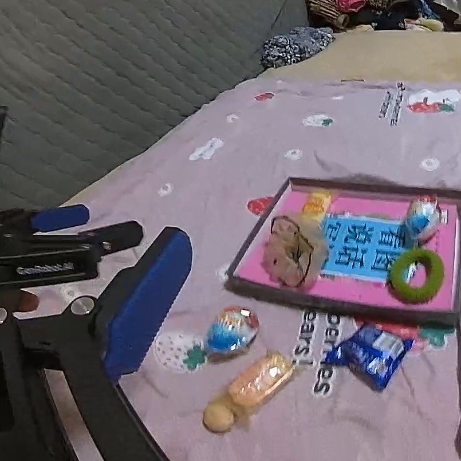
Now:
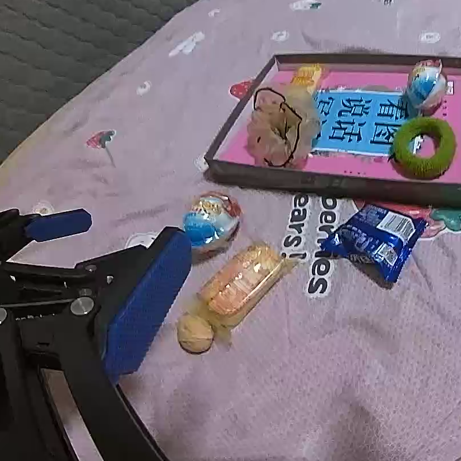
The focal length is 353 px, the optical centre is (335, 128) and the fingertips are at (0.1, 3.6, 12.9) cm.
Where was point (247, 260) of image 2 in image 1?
[265, 366]
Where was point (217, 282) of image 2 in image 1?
[240, 381]
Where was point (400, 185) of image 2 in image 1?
[394, 310]
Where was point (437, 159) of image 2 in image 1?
[427, 288]
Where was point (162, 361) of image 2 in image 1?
[190, 436]
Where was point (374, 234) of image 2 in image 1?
[370, 350]
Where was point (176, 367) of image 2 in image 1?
[201, 443]
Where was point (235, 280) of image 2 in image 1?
[255, 381]
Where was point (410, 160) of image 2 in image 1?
[404, 289]
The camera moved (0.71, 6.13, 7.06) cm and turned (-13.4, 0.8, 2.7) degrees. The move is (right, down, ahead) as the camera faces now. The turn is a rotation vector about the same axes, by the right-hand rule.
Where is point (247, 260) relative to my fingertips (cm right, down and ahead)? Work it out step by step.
Same point in image 1: (265, 366)
Lens distortion: too large to triangulate
Depth by eye ≈ 27.7 cm
Right of the camera ≈ -7.4 cm
Down from the camera ≈ 11.2 cm
Offset = (right, down, depth) - fingertips = (-7.4, 11.2, 27.7) - (0.1, 3.6, 12.9) = (-7.5, 7.6, 14.8) cm
Would closing now pinch that exact spot? no
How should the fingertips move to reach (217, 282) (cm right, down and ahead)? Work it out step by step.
Same point in image 1: (240, 381)
Lens distortion: too large to triangulate
Depth by eye ≈ 25.9 cm
Right of the camera ≈ -9.7 cm
Down from the camera ≈ 12.7 cm
Offset = (right, down, depth) - fingertips = (-9.7, 12.7, 25.9) - (0.1, 3.6, 12.9) = (-9.8, 9.1, 13.0) cm
Would closing now pinch that exact spot? no
